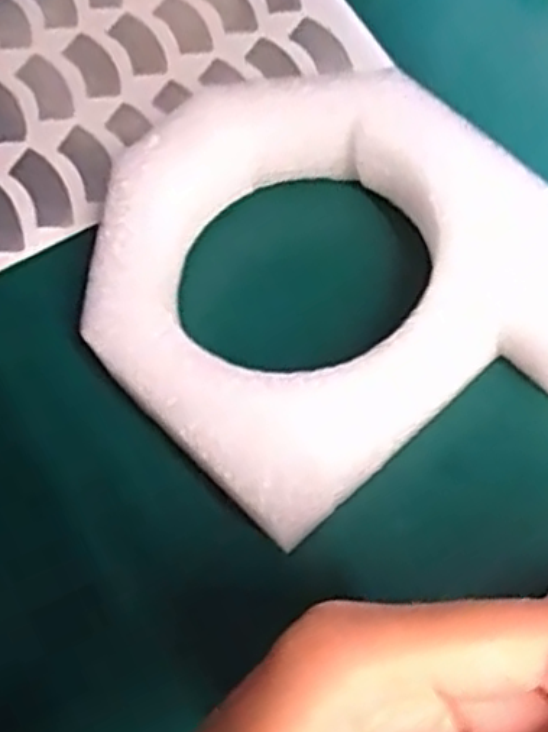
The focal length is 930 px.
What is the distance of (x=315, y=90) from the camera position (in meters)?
0.342

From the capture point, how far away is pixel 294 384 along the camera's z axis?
29.8cm

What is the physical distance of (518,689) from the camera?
152mm

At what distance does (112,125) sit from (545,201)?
0.182 m

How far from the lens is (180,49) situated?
1.325 ft

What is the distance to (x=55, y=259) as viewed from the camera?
37.6cm

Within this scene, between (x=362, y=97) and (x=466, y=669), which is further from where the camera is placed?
(x=362, y=97)

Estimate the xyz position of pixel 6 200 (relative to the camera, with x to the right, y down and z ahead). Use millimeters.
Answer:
(-104, -64, 387)

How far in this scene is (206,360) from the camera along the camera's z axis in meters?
0.304

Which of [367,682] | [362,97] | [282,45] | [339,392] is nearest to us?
[367,682]

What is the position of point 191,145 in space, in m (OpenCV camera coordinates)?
(-0.028, -0.078, 0.346)

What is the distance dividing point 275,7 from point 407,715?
337 mm

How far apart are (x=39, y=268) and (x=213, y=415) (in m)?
0.119

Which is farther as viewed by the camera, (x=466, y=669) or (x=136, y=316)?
(x=136, y=316)

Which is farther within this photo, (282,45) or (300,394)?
(282,45)

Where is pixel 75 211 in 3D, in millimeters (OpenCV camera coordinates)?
(-76, -59, 380)

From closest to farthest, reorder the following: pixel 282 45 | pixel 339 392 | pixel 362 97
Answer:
pixel 339 392
pixel 362 97
pixel 282 45

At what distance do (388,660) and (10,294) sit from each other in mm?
268

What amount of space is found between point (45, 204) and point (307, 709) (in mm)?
277

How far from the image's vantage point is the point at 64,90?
400 mm

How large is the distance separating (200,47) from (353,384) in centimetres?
18.0

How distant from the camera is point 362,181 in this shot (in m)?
0.359

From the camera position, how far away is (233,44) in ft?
1.323
